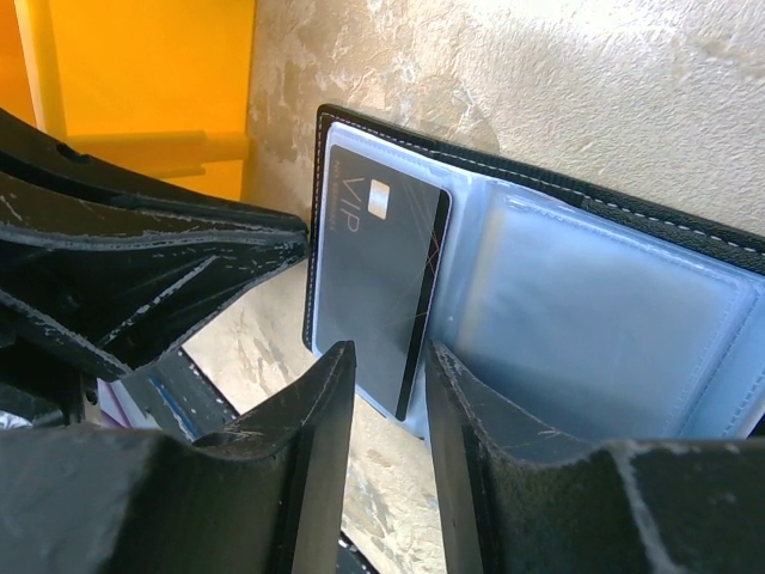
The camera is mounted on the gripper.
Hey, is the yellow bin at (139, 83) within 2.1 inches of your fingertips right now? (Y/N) N
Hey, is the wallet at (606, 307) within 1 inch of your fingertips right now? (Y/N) N
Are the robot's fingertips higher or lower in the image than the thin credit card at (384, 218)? lower
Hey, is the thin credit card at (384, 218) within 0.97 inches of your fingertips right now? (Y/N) N
